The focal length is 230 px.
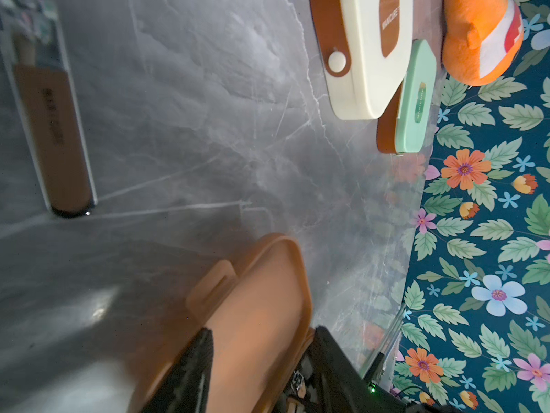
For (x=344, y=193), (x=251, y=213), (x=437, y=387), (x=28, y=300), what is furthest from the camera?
(x=437, y=387)

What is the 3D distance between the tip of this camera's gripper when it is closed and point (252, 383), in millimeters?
59

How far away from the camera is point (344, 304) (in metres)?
0.283

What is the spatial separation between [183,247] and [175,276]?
0.013m

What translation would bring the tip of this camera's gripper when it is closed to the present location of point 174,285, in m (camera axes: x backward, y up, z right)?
(-0.009, 0.017, -0.043)

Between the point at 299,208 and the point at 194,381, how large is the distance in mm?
120

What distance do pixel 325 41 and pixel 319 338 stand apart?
158 millimetres

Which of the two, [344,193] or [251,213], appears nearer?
[251,213]

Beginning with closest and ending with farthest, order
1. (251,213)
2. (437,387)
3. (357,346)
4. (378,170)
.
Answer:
(251,213), (378,170), (357,346), (437,387)

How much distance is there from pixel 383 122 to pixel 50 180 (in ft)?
0.911

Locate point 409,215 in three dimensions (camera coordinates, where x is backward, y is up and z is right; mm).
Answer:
(-484, -17, 277)

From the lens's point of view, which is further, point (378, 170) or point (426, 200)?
point (426, 200)

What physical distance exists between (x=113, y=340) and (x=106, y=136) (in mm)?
73

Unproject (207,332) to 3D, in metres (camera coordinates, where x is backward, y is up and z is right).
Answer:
(-0.088, -0.046, -0.026)

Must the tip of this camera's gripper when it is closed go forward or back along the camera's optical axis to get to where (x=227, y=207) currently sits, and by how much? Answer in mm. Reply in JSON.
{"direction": "forward", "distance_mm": 25}

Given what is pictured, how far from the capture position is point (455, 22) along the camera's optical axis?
37.6cm

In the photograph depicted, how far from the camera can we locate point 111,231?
8.1 centimetres

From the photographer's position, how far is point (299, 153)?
0.159 m

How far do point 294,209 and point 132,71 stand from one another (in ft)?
0.384

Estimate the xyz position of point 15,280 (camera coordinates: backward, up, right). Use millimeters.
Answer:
(-64, -20, -76)

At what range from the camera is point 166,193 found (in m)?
0.094

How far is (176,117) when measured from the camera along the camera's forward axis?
92 mm

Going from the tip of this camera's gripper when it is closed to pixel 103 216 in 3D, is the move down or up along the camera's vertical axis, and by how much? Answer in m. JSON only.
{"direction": "up", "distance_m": 0.048}

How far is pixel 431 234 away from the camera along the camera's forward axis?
0.611 metres

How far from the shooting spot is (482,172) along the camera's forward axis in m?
0.541

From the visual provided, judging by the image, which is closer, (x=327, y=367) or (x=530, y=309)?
(x=327, y=367)

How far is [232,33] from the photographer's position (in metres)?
0.105
